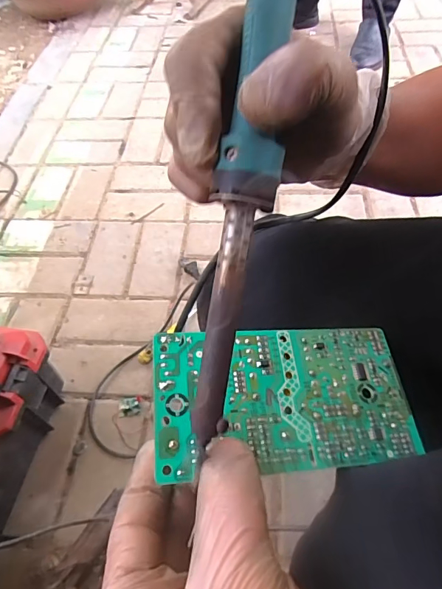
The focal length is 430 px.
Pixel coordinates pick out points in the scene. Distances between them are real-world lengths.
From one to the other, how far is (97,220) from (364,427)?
838 mm

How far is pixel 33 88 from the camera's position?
1.22 meters

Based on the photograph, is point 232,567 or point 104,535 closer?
point 232,567

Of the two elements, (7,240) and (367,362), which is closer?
(367,362)

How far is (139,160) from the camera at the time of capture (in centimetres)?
104.4

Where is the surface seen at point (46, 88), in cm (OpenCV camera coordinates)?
(-50.3, -59.9, 121.8)

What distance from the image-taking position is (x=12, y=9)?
1.51 metres

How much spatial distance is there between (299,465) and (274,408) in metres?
0.03

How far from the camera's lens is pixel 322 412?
20.3 centimetres

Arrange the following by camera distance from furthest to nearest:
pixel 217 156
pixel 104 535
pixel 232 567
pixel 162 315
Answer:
pixel 162 315
pixel 104 535
pixel 217 156
pixel 232 567

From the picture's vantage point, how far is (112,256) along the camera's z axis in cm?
87.8

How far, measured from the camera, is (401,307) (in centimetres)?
26.1

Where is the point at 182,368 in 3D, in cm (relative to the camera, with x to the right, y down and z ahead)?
(-1.7, 3.4, 20.3)

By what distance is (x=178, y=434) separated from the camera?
0.613ft

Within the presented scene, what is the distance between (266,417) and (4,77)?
1516mm

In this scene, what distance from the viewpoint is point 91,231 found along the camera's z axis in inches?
36.16

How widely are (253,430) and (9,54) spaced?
1.64 meters

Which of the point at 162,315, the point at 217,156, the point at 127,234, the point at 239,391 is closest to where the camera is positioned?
the point at 217,156

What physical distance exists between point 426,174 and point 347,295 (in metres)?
0.14

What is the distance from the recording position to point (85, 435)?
2.199 feet

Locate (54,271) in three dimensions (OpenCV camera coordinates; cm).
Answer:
(-33.0, -4.8, 86.3)

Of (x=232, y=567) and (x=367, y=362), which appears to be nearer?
(x=232, y=567)

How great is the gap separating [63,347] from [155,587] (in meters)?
0.66
